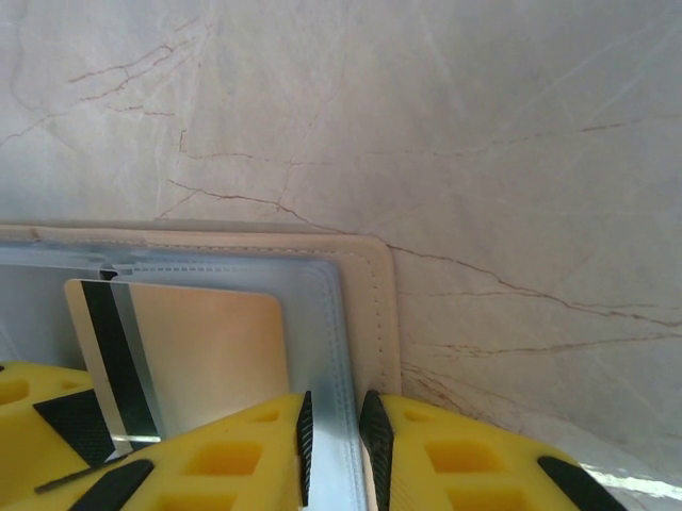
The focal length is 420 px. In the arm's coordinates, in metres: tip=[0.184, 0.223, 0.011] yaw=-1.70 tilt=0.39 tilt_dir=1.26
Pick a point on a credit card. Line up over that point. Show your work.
Credit card: at (214, 341)
Spot straight below the gripper: (345, 408)
Error right in the image ≈ -0.034 m
Error up in the image ≈ 0.011 m
Image right, in the arm's axes = (cos(yaw), sin(yaw)) = (cos(-1.70), sin(-1.70)) = (-0.129, -0.992)
Image up, in the arm's axes = (-sin(yaw), cos(yaw)) = (0.992, -0.129)
Move = error right × image right + error up × image up = -0.034 × (-0.129, -0.992) + 0.011 × (0.992, -0.129) = (0.015, 0.032) m
New position = tip + move = (0.184, 0.223) + (0.015, 0.032) = (0.199, 0.255) m
Distance to move = √(0.015² + 0.032²) = 0.035 m
Already lined up (within 0.02 m)? 0.035 ≥ 0.02, so no
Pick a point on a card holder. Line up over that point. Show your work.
Card holder: at (375, 309)
Spot straight below the gripper: (345, 408)
Error right in the image ≈ 0.006 m
Error up in the image ≈ 0.026 m
Image right, in the arm's axes = (cos(yaw), sin(yaw)) = (cos(-1.70), sin(-1.70)) = (-0.129, -0.992)
Image up, in the arm's axes = (-sin(yaw), cos(yaw)) = (0.992, -0.129)
Move = error right × image right + error up × image up = 0.006 × (-0.129, -0.992) + 0.026 × (0.992, -0.129) = (0.025, -0.009) m
New position = tip + move = (0.184, 0.223) + (0.025, -0.009) = (0.209, 0.214) m
Distance to move = √(0.025² + (-0.009)²) = 0.027 m
Already lined up (within 0.02 m)? 0.027 ≥ 0.02, so no
